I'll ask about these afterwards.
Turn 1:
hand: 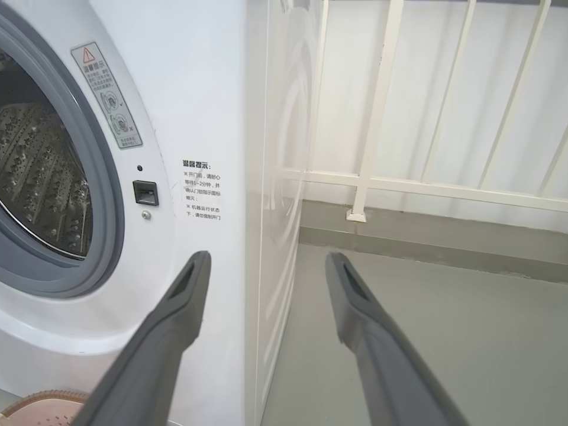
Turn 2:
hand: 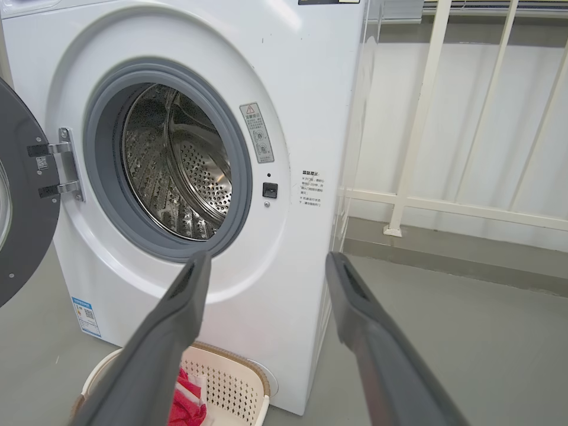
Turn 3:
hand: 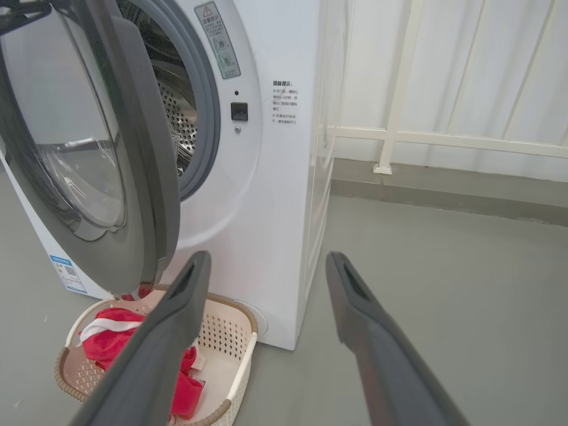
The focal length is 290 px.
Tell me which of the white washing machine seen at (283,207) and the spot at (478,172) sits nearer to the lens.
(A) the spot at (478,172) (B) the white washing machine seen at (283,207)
B
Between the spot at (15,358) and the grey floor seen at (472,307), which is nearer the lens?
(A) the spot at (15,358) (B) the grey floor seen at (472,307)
A
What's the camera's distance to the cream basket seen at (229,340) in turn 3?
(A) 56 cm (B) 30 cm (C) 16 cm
A
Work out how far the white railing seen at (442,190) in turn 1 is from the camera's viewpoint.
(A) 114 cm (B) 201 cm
A
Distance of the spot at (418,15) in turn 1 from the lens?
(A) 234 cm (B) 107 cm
B
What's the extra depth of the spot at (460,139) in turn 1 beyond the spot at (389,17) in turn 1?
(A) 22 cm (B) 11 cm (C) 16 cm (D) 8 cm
A
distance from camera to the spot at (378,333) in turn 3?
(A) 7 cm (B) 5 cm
A
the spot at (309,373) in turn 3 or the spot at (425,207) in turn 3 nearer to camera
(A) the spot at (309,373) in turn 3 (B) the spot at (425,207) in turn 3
A
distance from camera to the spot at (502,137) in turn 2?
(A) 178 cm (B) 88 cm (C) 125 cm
C
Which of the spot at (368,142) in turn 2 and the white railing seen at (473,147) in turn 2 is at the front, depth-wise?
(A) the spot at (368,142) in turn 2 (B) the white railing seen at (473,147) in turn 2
B
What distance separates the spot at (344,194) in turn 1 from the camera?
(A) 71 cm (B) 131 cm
B
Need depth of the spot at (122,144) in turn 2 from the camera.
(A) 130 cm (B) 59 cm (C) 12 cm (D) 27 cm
B
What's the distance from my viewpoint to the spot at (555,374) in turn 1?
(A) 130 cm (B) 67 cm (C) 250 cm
B
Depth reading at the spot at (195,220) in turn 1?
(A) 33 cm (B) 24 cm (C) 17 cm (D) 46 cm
B
